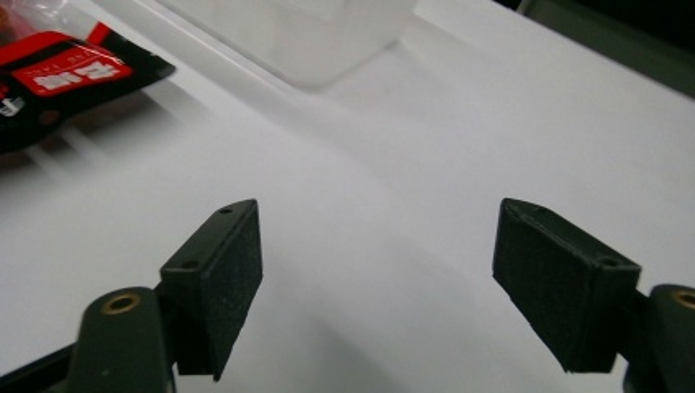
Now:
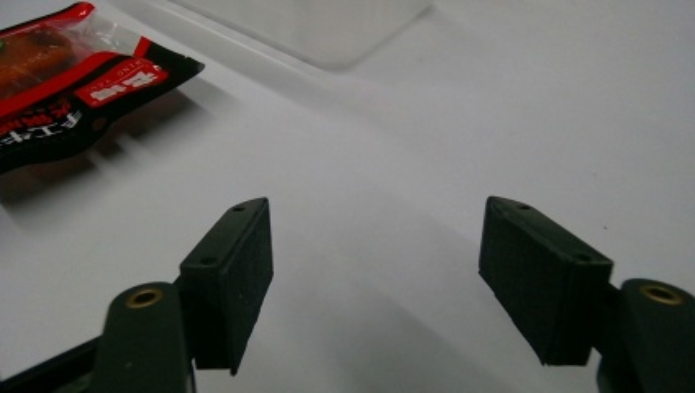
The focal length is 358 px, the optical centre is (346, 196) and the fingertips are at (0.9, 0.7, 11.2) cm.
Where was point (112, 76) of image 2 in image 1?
[61, 61]
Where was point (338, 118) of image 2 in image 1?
[309, 138]
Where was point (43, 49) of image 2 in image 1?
out of view
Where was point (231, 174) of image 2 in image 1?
[198, 184]
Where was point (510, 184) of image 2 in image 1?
[476, 209]
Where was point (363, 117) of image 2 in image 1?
[333, 140]
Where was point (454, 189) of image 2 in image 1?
[426, 213]
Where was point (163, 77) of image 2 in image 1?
[125, 73]
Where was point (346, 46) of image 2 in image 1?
[318, 67]
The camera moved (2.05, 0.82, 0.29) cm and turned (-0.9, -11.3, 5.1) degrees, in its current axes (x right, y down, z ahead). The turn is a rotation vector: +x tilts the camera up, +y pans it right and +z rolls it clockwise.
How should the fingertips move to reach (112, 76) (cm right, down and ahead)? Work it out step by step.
Match in image 1: (61, 61)
Lens distortion: small
Without the rotation = (61, 61) rotated by (0.9, 11.3, -5.1) degrees = (151, 92)
Disparity in x = 151 − 112 = 39 px
Pixels from centre = 151 − 346 = -195 px
Depth = (focal length × move right − pixels from centre × move ahead) / disparity = (358 × 2.05 − (-195) × 0.29) / 39 = (733.9 − (-56.55)) / 39 = 790.45 / 39 = 20.3 cm
Right of the camera ≈ -13.5 cm
Down from the camera ≈ -6.9 cm
Offset = (right, down, depth) − fingertips = (-13.5, -6.9, 20.3) − (0.9, 0.7, 11.2) = (-14.4, -7.6, 9.1) cm
Would the fingertips close on that exact spot? no
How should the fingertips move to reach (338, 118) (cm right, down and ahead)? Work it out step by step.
Match in image 1: (309, 138)
Lens distortion: small
Without the rotation = (309, 138) rotated by (0.9, 11.3, -5.1) degrees = (374, 133)
Disparity in x = 374 − 338 = 36 px
Pixels from centre = 374 − 346 = 28 px
Depth = (focal length × move right − pixels from centre × move ahead) / disparity = (358 × 2.05 − 28 × 0.29) / 36 = (733.9 − 8.12) / 36 = 725.78 / 36 = 20.2 cm
Right of the camera = (x − centre x) × depth / focal length = (338 − 346) × 20.2 / 358 = -0.5 cm
Down from the camera = (y − centre y) × depth / focal length = (118 − 196) × 20.2 / 358 = -4.4 cm
Offset = (right, down, depth) − fingertips = (-0.5, -4.4, 20.2) − (0.9, 0.7, 11.2) = (-1.4, -5.1, 9.0) cm
Would the fingertips close on that exact spot? no
